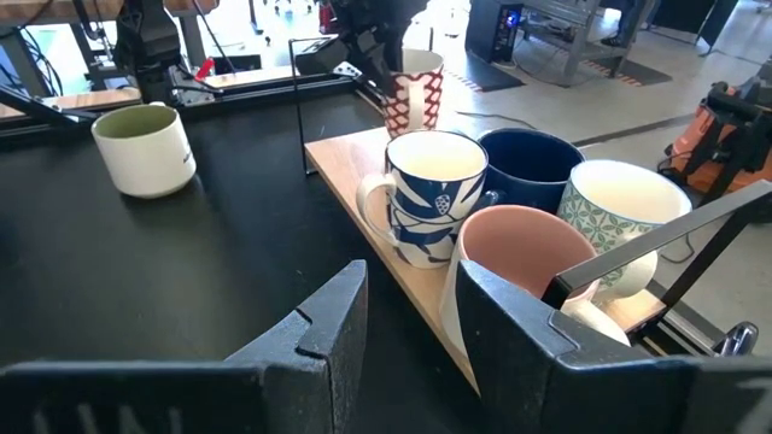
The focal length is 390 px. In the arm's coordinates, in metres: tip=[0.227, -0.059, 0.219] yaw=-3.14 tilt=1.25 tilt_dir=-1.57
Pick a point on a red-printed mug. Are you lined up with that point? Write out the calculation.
Red-printed mug: pixel (411, 99)
Where the gripper would land, going straight down: below the image
Error right in the image ≈ 0.025 m
Error up in the image ≈ 0.367 m
Image right, in the arm's axes = (cos(yaw), sin(yaw)) = (cos(-3.14), sin(-3.14)) = (-1.000, -0.002)
Image up, in the arm's axes = (-sin(yaw), cos(yaw)) = (0.002, -1.000)
Move = error right × image right + error up × image up = 0.025 × (-1.000, -0.002) + 0.367 × (0.002, -1.000) = (-0.024, -0.367) m
Target = tip + move = (0.227, -0.059) + (-0.024, -0.367) = (0.203, -0.426) m
Distance to move = √((-0.024)² + (-0.367)²) = 0.368 m
Lined up (within 0.02 m)? 0.368 ≥ 0.02, so no
